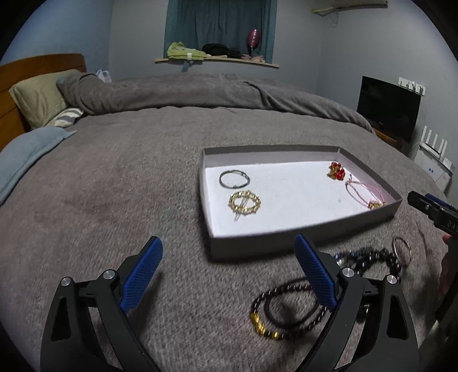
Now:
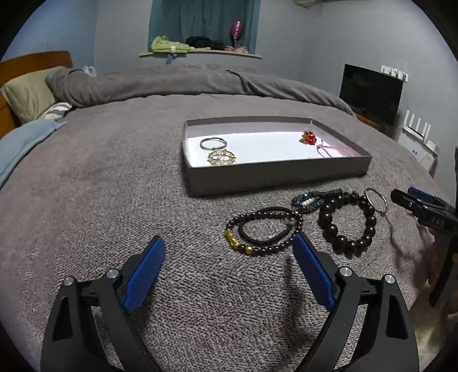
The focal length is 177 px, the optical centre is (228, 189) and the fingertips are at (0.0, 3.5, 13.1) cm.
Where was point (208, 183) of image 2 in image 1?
[232, 252]
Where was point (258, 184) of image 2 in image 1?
[288, 247]
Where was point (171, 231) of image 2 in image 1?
[191, 315]
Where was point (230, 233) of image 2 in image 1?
[256, 318]
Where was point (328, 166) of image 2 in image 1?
[359, 219]
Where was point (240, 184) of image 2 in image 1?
[267, 249]
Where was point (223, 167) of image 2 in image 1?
[249, 236]
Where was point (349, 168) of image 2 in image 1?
[380, 216]
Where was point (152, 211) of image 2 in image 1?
[166, 286]
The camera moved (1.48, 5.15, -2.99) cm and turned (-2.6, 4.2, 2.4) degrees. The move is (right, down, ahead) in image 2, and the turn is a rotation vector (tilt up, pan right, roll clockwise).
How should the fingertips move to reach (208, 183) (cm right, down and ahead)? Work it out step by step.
In image 1: (232, 252)
Lens distortion: small
Corrected for the turn = (232, 252) rotated by (2.6, -4.2, -2.4) degrees = (221, 243)
Shift in y = 243 - 183 = 60 px
Pixels from centre = 243 - 189 = 54 px
Depth = (focal length * move down - pixels from centre * move ahead) / shift = (177 * 5.15 - 54 * (-2.99)) / 60 = (911.55 - (-161.46)) / 60 = 1073.01 / 60 = 17.9 cm
Right of the camera = (x - centre x) * depth / focal length = (208 - 228) * 17.9 / 177 = -2.0 cm
Down from the camera = (y - centre y) * depth / focal length = (183 - 189) * 17.9 / 177 = -0.6 cm
From the fingertips = (right, down, depth) - fingertips = (-2.0, -0.6, 17.9) - (0.0, 3.5, 13.1) = (-2.0, -4.1, 4.8) cm
Between the fingers? no
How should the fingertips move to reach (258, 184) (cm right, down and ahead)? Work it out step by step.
In image 1: (288, 247)
Lens distortion: too large to triangulate
Estimated depth: about 18.9 cm
Right of the camera = (x - centre x) * depth / focal length = (258 - 228) * 18.9 / 177 = 3.2 cm
Down from the camera = (y - centre y) * depth / focal length = (184 - 189) * 18.9 / 177 = -0.5 cm
From the fingertips = (right, down, depth) - fingertips = (3.2, -0.5, 18.9) - (0.0, 3.5, 13.1) = (3.2, -4.0, 5.8) cm
Between the fingers? no
